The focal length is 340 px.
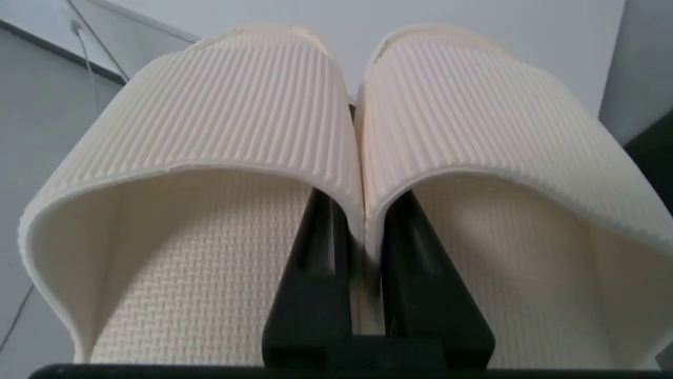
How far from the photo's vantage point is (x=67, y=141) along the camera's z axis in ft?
4.391

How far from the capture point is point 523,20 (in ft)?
1.325

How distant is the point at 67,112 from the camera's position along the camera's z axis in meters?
1.401

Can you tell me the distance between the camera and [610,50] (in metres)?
0.396

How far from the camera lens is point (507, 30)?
40.8 cm

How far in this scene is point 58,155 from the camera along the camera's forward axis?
1.324 m

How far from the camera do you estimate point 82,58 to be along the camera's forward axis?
1013mm
